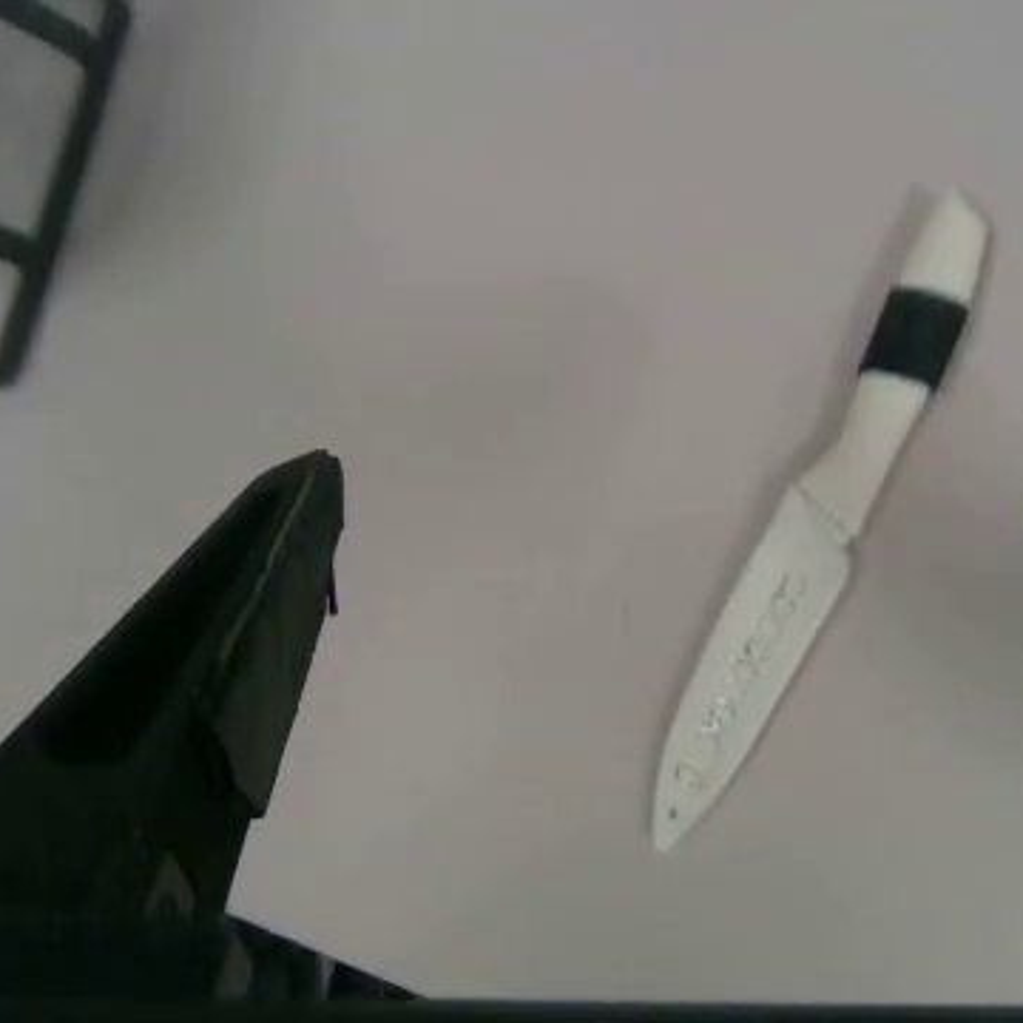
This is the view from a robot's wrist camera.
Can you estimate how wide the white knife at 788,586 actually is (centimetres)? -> Approximately 2.3 centimetres.
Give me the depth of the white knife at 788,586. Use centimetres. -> Approximately 27.3 centimetres.
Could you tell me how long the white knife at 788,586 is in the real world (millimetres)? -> Approximately 208 millimetres.
